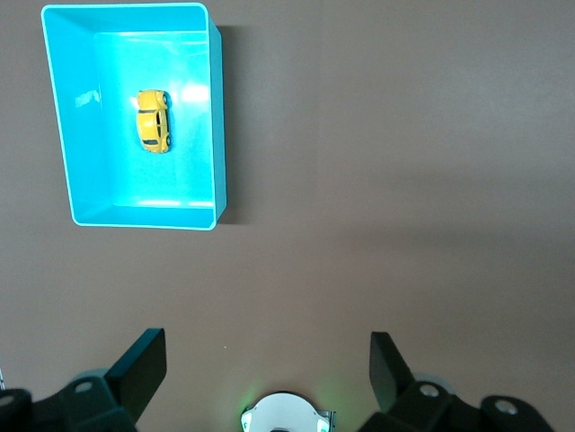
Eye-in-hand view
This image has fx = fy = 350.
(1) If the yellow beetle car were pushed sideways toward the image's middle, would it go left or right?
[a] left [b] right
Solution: b
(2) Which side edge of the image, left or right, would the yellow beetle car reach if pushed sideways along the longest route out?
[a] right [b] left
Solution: a
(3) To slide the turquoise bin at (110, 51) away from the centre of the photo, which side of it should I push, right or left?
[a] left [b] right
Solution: b
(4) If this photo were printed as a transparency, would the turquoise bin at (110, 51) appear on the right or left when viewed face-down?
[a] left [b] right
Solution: b
